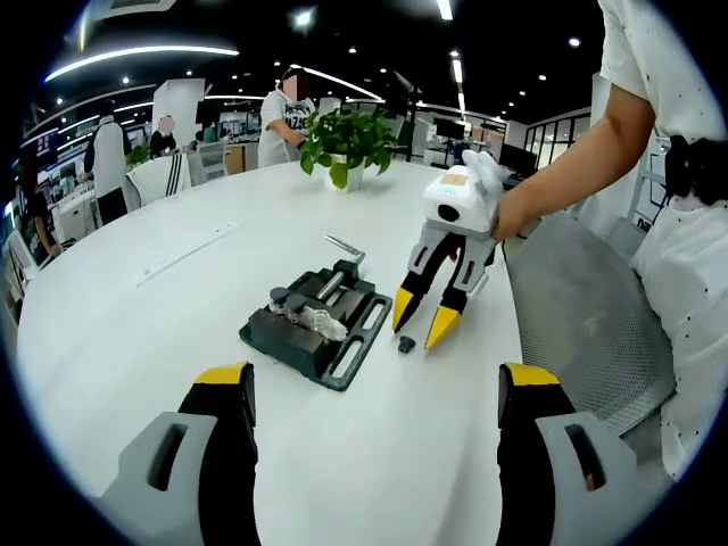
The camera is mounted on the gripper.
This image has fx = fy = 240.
[request] Range to the spot at pixel <380, 196>?
[reply] 0.817 metres.
[request] I want to know how far the spot at pixel <481, 246> is from the camera.
[reply] 0.241 metres.
[request] Of the spot at pixel <339, 159> and the spot at pixel <504, 262>, which one is farther from the camera?
[reply] The spot at pixel <339, 159>.
[request] depth check: the spot at pixel <563, 321> beyond the spot at pixel <505, 107>? True or false?
[reply] False.
[request] How far back from the lens is the spot at pixel <526, 142>?
[reply] 4.609 metres.
[request] What's the spatial distance between the spot at pixel <563, 321> and the spot at pixel <380, 196>?
[reply] 0.695 metres.
[request] Straight-line distance, the spot at pixel <481, 246> to the spot at pixel <339, 159>?
[reply] 0.599 metres.
